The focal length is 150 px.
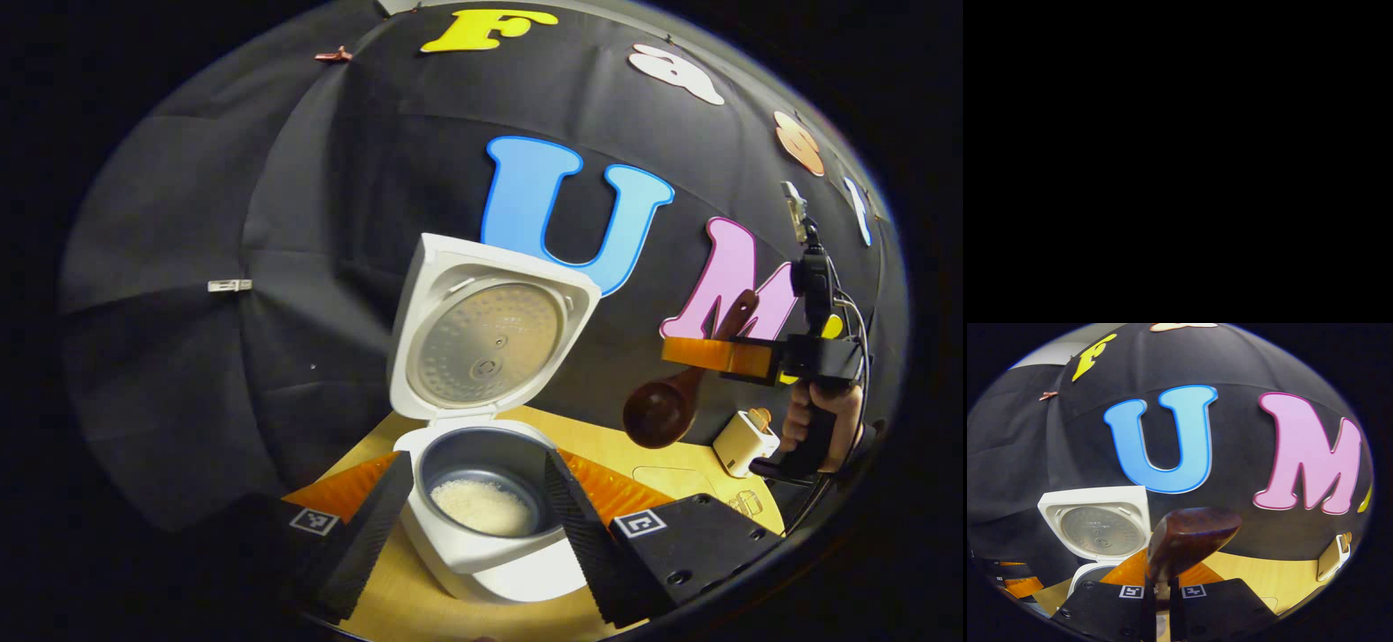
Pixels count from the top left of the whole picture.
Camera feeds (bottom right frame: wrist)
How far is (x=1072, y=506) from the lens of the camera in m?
0.200

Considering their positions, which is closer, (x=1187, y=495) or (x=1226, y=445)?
(x=1226, y=445)

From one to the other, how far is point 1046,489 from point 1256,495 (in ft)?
2.608

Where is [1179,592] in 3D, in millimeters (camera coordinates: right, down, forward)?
(4, 73, 61)

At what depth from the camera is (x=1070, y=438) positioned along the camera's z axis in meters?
0.421

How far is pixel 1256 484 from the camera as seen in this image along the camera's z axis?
0.287 m

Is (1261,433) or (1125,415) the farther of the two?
(1125,415)

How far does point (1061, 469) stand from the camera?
457mm

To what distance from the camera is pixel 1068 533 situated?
0.744 feet

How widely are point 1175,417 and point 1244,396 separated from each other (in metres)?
0.158

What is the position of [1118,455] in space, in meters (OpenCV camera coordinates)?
(-0.172, -0.091, 0.378)

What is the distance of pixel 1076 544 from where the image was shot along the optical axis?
0.250 m

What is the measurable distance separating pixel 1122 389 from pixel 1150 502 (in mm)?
400

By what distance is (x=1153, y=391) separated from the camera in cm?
26.3

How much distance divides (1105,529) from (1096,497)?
89 mm

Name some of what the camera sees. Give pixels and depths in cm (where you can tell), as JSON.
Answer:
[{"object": "lid", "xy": [1097, 525], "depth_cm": 23.7}, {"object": "spoon", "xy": [1193, 535], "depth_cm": 5.2}, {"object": "holder", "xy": [1333, 556]}]

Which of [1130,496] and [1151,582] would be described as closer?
[1151,582]

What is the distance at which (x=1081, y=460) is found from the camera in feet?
1.502
